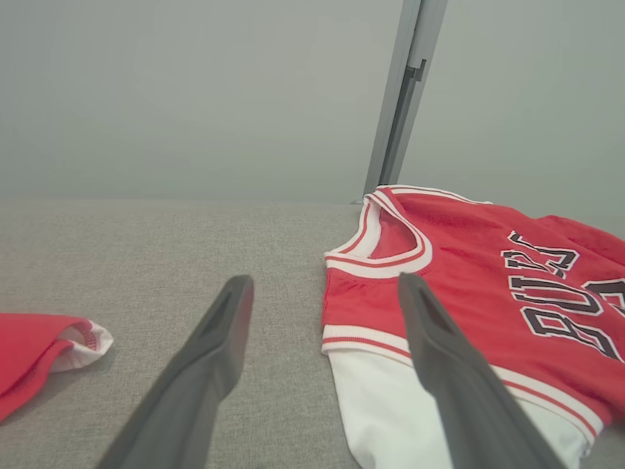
nearer the camera, the spot at (266, 441) or the spot at (239, 171): spot at (266, 441)
estimated 3D distance, the spot at (239, 171) to the spot at (490, 237) (cm): 43.3
camera proximity the spot at (219, 109) vs the spot at (401, 134): spot at (219, 109)
distance the spot at (326, 47) to the spot at (219, 109) (cm): 18.8
sensor-to-spot at (496, 112) distance (cm): 67.7
depth reading for the spot at (490, 237) (cm): 34.0
the spot at (326, 47) distance to camera (cm): 55.8
